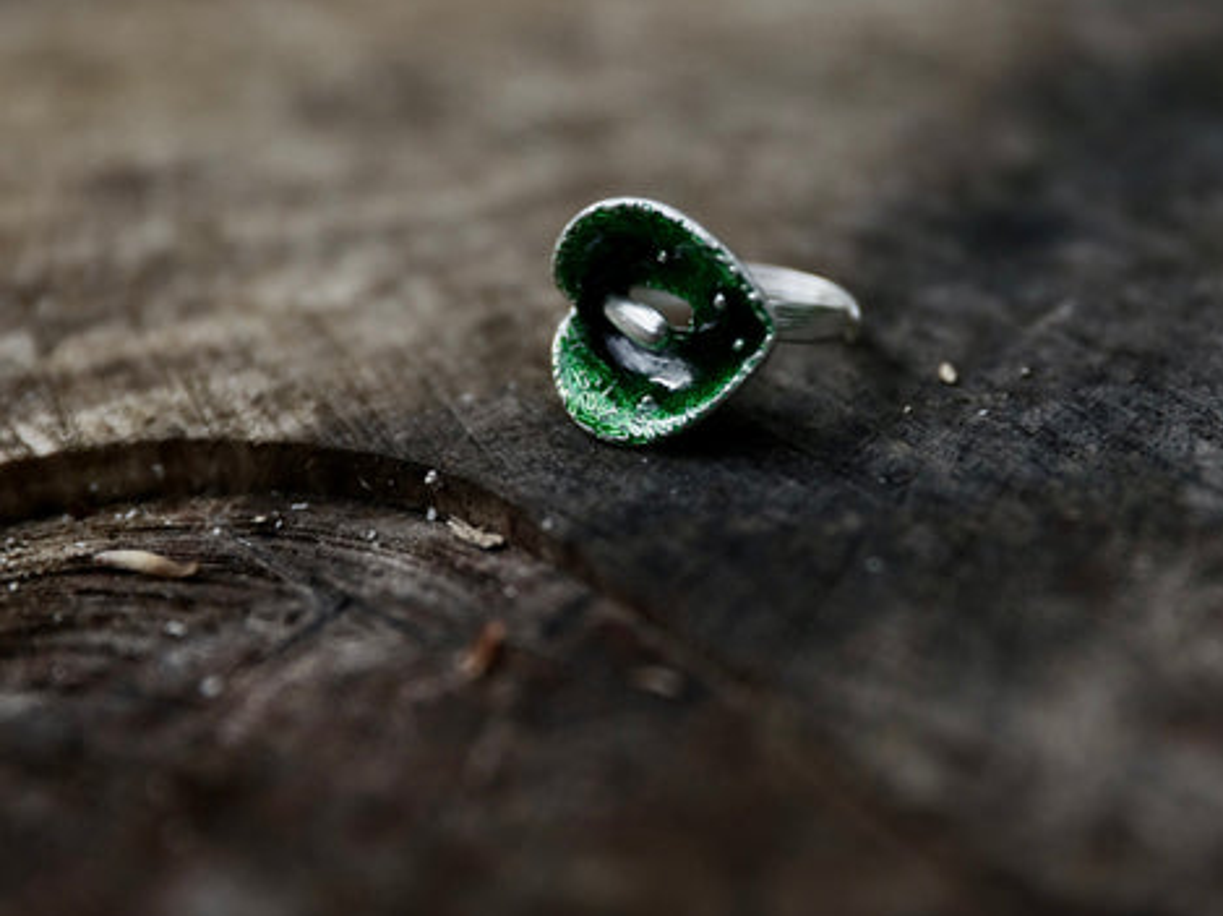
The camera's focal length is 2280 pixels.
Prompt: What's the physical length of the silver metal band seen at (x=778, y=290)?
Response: roughly 1.8 cm

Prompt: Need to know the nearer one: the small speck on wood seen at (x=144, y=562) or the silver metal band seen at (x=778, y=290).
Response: the small speck on wood

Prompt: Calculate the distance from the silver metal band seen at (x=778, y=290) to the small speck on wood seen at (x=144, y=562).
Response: roughly 5.0 cm

